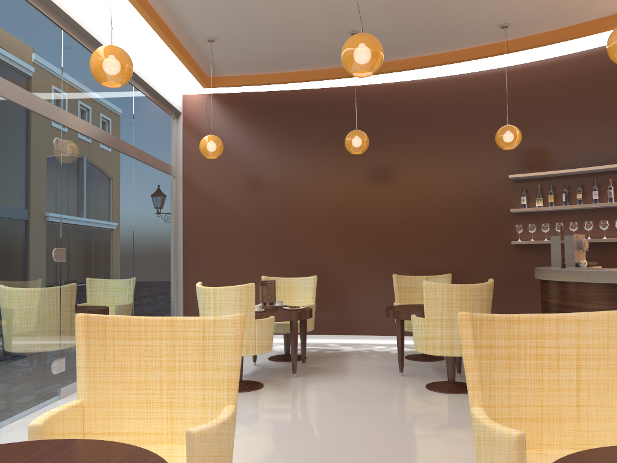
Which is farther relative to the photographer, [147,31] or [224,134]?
[224,134]

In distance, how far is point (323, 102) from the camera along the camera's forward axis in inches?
317

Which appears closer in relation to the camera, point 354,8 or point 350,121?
point 354,8

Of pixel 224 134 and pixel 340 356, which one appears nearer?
pixel 340 356

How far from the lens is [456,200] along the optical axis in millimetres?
7499

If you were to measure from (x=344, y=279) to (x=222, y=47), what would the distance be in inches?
143

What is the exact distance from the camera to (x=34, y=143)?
177 inches

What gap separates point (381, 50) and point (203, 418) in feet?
8.63

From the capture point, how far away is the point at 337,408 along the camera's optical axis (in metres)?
4.38

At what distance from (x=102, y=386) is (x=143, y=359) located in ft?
0.63

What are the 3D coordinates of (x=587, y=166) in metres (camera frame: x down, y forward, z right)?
(-0.82, 6.69, 3.50)

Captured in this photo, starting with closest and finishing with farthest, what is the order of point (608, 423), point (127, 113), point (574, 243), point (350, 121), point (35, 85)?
point (608, 423) → point (35, 85) → point (574, 243) → point (127, 113) → point (350, 121)

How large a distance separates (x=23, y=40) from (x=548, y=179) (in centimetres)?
610

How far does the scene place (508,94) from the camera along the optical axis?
7.26 m

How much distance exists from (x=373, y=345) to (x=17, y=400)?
4.63m

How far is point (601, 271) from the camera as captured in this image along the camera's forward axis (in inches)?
166

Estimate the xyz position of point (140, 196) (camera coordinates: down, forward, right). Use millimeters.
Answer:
(-439, 6766, -2125)

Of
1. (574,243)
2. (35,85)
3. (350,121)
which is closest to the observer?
(35,85)

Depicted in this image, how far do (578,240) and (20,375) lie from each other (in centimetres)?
541

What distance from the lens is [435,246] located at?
757 centimetres

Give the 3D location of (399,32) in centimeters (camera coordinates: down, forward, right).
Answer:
(-246, 661, 113)

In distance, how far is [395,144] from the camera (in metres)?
7.80

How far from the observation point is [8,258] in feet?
13.5
